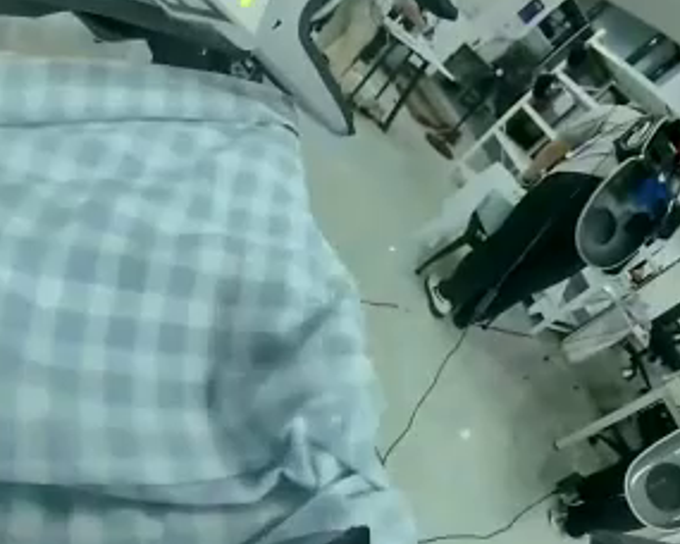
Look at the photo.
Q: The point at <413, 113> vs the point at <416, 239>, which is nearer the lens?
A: the point at <416, 239>
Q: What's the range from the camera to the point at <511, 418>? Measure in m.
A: 1.62 metres
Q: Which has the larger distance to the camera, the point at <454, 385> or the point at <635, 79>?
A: the point at <635, 79>
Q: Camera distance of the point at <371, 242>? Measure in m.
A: 2.01 metres
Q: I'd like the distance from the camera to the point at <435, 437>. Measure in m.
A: 1.30 metres
